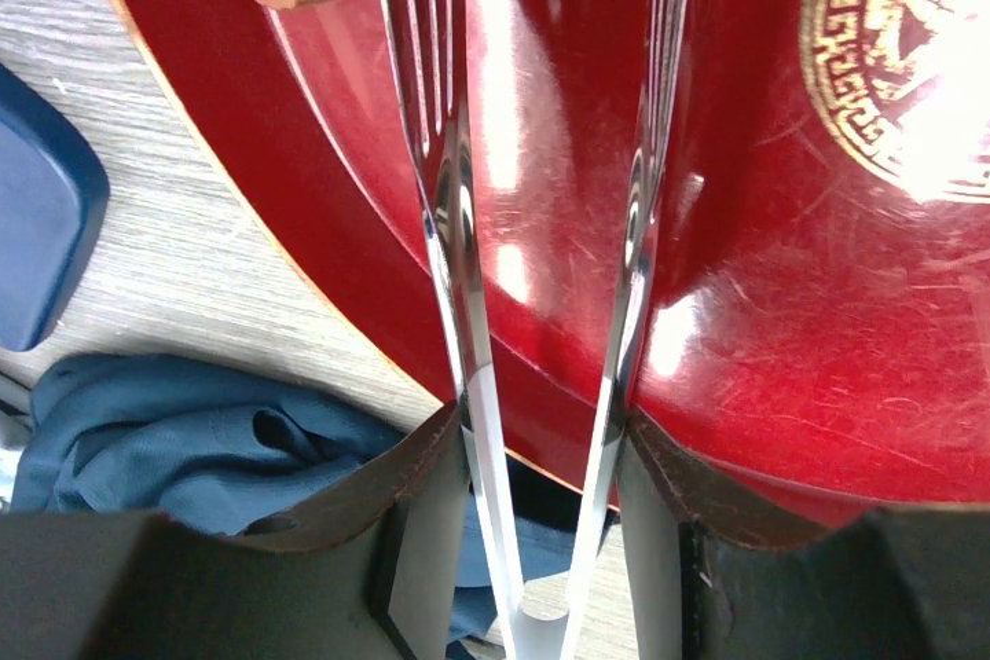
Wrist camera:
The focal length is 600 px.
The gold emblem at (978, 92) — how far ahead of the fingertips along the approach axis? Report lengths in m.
0.009 metres

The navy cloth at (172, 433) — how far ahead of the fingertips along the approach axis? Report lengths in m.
0.041 metres

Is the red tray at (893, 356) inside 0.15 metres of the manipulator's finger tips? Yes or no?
Yes

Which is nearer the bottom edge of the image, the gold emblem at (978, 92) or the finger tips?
The finger tips

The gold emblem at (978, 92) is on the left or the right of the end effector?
Right

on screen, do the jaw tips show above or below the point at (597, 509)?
Above

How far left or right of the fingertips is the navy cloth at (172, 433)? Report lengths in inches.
5.9 inches to the left

